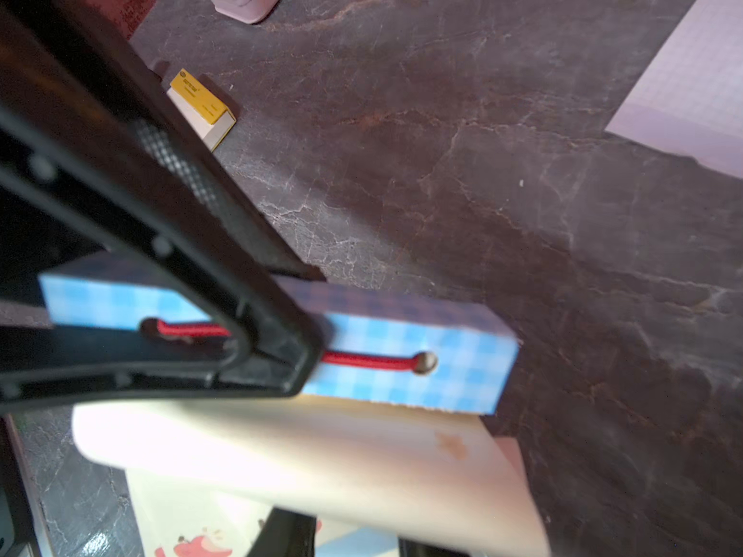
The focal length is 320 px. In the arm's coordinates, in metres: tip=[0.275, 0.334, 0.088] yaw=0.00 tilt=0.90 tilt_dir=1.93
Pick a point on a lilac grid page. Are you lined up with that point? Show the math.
Lilac grid page: at (729, 78)
Spot straight below the gripper: (352, 465)
Offset right in the image ≈ 0.155 m
Offset up in the image ≈ 0.146 m
Image right, in the arm's axes = (cos(yaw), sin(yaw)) = (cos(0.00), sin(0.00)) = (1.000, 0.000)
Image up, in the arm's axes = (-sin(yaw), cos(yaw)) = (0.000, 1.000)
Move = offset right × image right + offset up × image up = 0.155 × (1.000, 0.000) + 0.146 × (0.000, 1.000) = (0.155, 0.146) m
Target = tip + move = (0.275, 0.334) + (0.155, 0.146) = (0.430, 0.480) m
Distance to move = √(0.155² + 0.146²) = 0.213 m
Lined up (within 0.02 m)? 0.213 ≥ 0.02, so no
